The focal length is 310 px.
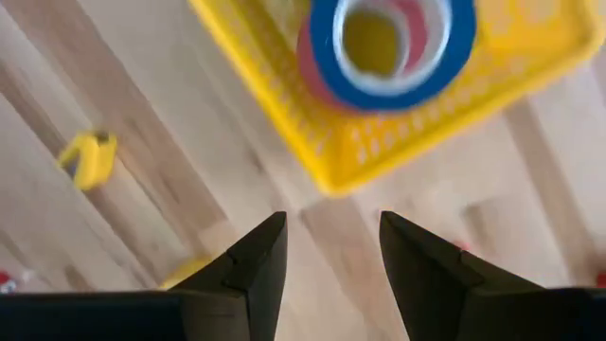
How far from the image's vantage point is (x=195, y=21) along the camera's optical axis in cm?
17.0

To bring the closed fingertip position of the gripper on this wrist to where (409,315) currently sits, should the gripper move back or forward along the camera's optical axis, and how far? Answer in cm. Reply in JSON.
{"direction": "back", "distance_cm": 2.6}

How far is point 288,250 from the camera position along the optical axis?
0.210 meters

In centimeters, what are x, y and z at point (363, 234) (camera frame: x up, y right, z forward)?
(-4.1, 3.6, 19.9)

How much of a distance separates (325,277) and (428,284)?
149 millimetres

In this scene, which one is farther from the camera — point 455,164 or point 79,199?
point 79,199

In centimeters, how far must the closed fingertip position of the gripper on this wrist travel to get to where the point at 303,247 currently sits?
10.5

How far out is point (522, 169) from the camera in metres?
0.171

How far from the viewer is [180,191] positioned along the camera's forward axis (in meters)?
0.207

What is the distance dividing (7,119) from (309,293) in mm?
239

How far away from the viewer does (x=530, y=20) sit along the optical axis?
0.122 meters

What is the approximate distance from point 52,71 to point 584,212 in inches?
13.03

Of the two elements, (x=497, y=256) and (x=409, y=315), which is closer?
(x=409, y=315)

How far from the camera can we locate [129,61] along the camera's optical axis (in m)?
0.182

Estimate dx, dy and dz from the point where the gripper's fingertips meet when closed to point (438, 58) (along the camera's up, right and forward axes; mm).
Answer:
(61, 38, 5)

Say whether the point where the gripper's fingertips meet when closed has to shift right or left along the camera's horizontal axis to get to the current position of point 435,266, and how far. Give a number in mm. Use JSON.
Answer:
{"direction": "right", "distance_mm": 18}

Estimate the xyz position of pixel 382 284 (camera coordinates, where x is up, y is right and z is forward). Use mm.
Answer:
(-77, 51, 209)

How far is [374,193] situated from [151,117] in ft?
0.481

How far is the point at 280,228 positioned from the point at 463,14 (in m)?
0.098

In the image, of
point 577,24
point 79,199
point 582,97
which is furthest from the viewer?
point 79,199

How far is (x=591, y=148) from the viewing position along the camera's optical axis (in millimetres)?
163

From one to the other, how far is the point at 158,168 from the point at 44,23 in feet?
0.349

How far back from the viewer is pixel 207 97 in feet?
0.601

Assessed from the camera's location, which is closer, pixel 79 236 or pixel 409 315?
pixel 409 315

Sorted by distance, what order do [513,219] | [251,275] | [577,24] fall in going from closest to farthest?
[251,275]
[577,24]
[513,219]

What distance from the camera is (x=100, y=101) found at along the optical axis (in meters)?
0.193

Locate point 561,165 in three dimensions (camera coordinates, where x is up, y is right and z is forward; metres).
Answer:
(0.003, 0.140, 0.168)
